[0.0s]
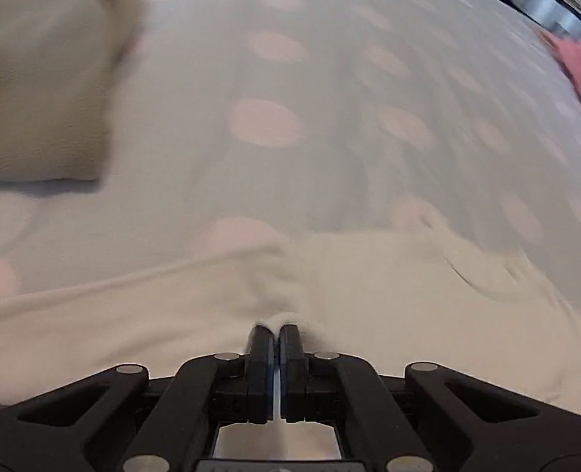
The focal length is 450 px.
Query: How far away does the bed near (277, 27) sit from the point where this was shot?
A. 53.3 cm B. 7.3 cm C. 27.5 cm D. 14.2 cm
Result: A
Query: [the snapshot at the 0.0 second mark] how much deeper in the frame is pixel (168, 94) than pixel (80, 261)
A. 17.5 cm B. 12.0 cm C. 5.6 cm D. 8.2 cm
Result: B
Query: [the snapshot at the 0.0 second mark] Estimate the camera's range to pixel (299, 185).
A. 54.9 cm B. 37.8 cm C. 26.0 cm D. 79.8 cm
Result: B
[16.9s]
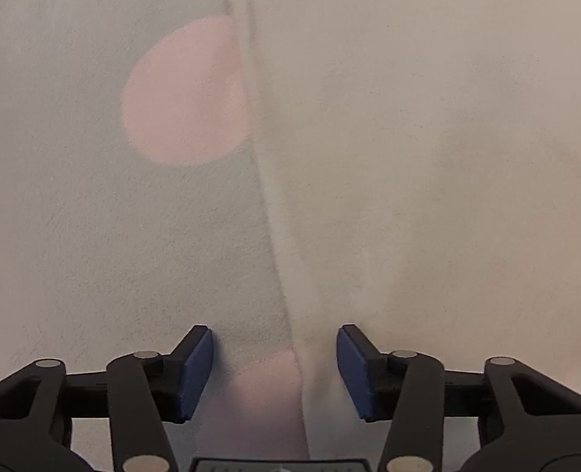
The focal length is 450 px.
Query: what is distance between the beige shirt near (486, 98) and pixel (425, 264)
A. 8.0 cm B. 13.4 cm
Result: A
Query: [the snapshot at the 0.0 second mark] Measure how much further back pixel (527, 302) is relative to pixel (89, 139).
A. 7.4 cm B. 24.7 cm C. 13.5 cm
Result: C
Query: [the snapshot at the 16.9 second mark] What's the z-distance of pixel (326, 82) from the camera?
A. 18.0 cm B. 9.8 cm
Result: A
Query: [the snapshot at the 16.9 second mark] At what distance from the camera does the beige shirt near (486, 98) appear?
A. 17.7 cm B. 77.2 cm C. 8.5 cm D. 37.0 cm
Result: A
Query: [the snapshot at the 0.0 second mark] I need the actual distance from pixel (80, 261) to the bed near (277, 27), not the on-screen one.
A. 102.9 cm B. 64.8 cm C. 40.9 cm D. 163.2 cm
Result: C
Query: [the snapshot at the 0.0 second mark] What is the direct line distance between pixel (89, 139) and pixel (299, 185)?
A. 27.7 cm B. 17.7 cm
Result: B
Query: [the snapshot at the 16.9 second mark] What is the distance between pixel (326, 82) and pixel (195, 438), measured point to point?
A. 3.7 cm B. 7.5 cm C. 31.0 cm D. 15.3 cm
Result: D
